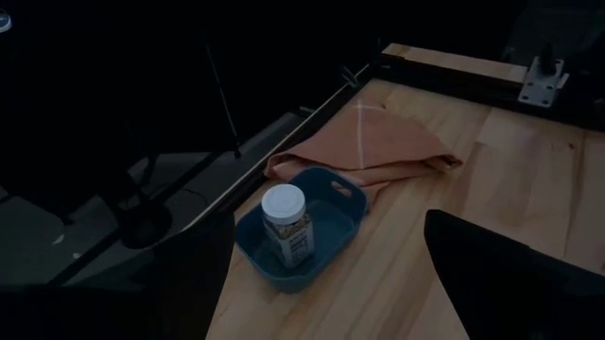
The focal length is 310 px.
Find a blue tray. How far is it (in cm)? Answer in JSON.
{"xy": [335, 208], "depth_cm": 42.8}
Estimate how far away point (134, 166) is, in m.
1.879
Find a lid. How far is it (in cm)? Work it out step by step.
Pixel: (282, 203)
Edges: (261, 204), (304, 204)
Size in the image = 304 - 261 = 43 px
True size ~ 4.4 cm
Depth = focal length * true size / size in the image = 310 * 4.4 / 43 = 31.7 cm
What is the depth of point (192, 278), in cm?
7.3
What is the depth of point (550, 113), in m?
0.531
